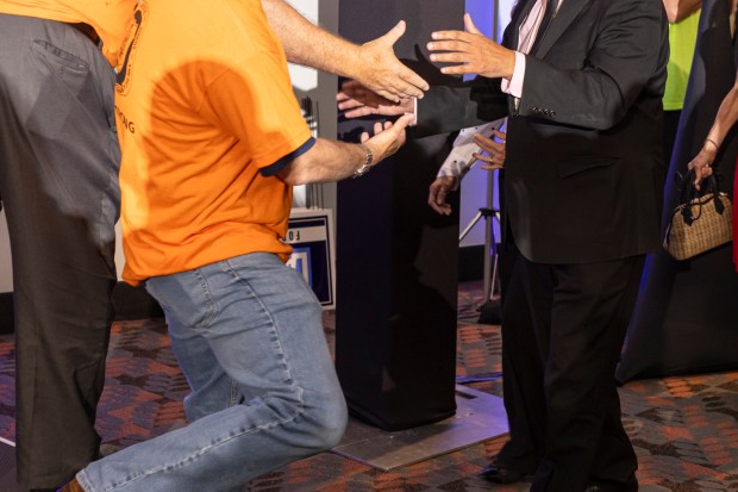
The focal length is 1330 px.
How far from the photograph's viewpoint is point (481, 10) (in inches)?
266

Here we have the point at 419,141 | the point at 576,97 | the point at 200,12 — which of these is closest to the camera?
the point at 200,12

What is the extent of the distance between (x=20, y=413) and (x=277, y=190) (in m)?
0.77

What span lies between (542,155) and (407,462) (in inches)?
49.5

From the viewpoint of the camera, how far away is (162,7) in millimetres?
2609

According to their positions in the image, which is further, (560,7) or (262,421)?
(560,7)

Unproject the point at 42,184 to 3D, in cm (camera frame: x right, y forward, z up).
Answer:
(-69, 285, 13)

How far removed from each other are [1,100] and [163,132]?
15.8 inches

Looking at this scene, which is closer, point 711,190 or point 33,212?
point 33,212

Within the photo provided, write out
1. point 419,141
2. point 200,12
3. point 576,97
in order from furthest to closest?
point 419,141 > point 576,97 > point 200,12

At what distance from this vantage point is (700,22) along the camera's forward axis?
4927 mm

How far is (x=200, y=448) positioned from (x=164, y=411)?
211cm

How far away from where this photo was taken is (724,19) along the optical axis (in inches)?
193

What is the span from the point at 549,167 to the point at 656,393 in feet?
6.04

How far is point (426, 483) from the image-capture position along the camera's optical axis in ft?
13.4

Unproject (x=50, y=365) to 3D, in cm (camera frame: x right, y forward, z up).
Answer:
(-69, 294, -26)

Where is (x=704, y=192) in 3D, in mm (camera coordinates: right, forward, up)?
(1218, 4770, 194)

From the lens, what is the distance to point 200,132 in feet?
8.62

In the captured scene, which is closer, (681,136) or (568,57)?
(568,57)

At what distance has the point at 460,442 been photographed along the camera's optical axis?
14.5ft

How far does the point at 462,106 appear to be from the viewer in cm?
374

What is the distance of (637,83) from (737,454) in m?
1.62

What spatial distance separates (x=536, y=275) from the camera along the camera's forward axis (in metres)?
3.62
